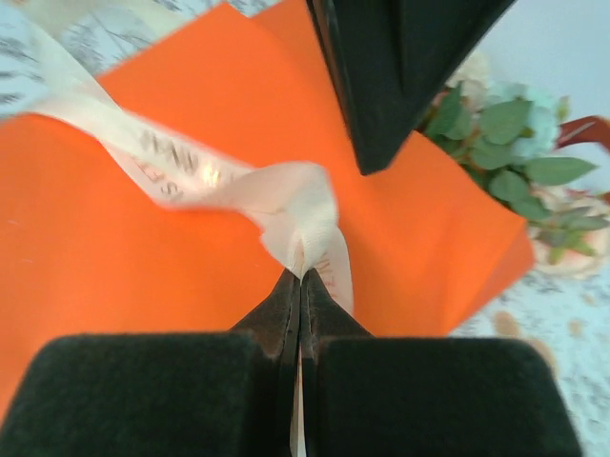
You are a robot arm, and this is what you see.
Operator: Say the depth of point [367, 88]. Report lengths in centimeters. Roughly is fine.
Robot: 13
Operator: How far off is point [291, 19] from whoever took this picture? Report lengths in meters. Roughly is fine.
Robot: 0.30
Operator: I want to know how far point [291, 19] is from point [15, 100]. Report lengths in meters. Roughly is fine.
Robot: 0.20
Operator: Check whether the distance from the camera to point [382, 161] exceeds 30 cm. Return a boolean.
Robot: False
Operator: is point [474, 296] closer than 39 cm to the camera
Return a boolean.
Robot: True
